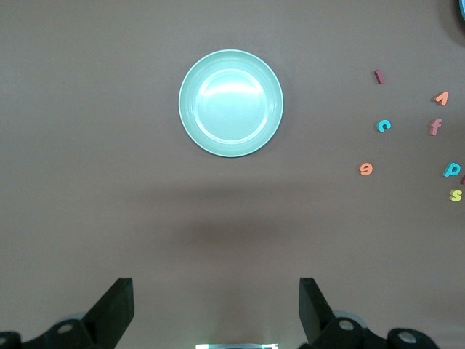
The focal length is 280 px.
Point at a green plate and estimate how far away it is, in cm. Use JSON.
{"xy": [231, 102], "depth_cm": 54.4}
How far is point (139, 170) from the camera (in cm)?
57.1
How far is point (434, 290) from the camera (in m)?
0.63
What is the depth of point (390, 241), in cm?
61.0
